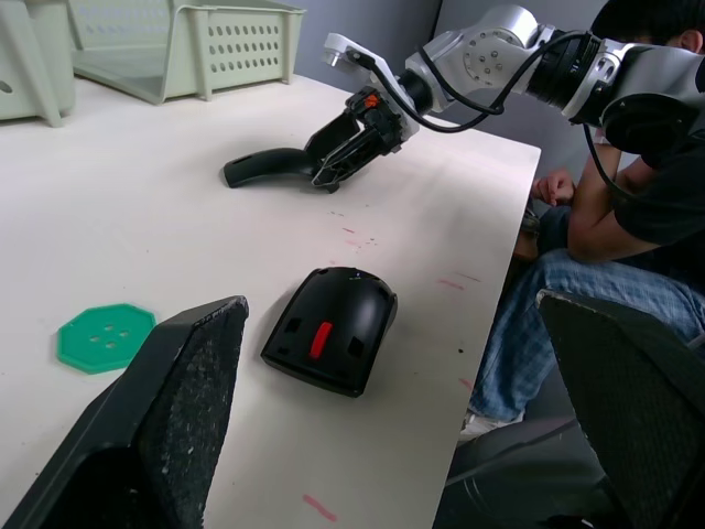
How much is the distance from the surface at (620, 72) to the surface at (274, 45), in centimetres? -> 52.8 cm
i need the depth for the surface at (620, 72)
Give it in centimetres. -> 34.6 cm
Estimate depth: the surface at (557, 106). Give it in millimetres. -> 376 mm
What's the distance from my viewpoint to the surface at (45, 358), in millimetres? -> 212 mm
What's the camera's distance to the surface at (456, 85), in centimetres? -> 40.1 cm
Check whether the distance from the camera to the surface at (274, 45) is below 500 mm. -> No
